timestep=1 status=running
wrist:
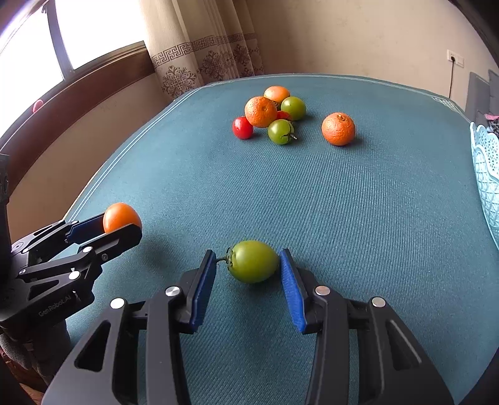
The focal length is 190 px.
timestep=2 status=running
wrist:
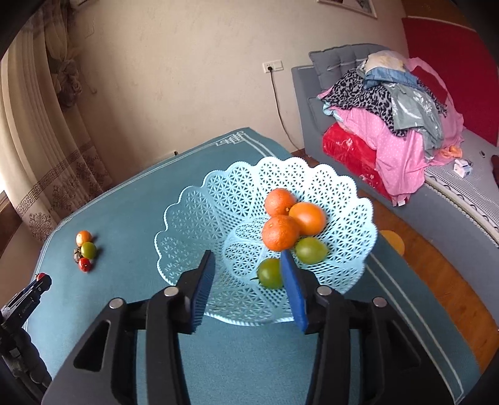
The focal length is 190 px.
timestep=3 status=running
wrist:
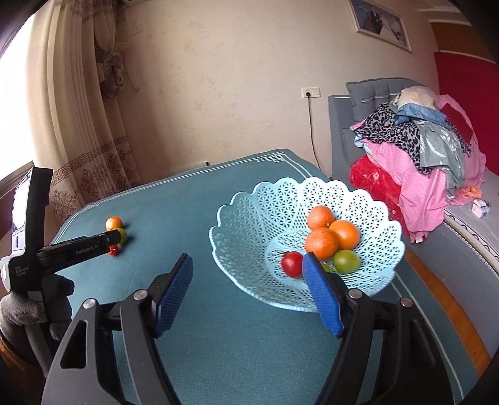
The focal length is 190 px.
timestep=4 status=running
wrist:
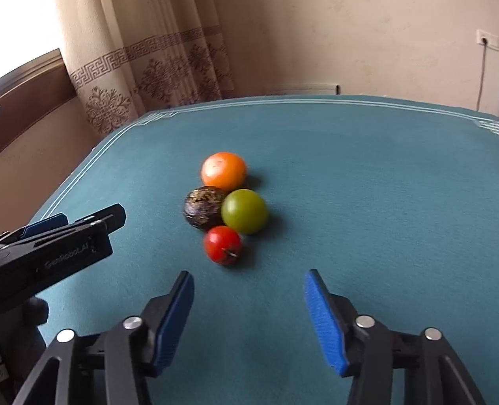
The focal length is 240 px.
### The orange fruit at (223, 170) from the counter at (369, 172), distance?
13.9 cm

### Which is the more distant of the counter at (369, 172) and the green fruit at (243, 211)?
the counter

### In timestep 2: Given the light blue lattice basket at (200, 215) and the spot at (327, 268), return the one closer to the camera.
the spot at (327, 268)

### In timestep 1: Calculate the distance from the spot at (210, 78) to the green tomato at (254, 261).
83.2 cm

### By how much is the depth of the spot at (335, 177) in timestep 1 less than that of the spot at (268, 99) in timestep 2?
124.1 cm

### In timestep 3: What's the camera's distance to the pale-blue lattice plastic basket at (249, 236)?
24.5 cm

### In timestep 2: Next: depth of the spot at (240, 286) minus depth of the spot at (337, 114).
-101.4 cm

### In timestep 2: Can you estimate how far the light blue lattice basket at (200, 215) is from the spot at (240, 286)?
10.3 cm

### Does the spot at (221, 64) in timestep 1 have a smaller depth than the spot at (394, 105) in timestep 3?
yes

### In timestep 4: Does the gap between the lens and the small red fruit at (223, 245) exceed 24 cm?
no

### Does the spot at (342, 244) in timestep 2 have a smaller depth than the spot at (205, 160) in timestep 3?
yes

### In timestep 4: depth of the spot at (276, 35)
104.7 cm

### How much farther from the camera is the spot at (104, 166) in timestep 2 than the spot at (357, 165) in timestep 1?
103.6 cm

